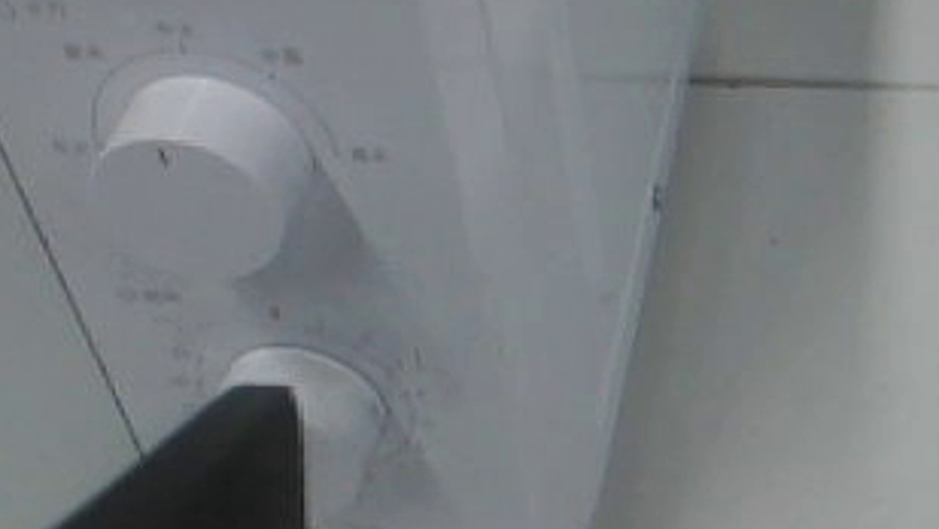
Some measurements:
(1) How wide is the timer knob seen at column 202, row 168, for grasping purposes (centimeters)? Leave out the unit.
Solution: 3.5
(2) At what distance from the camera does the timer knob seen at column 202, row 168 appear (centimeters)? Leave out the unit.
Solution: 28.0
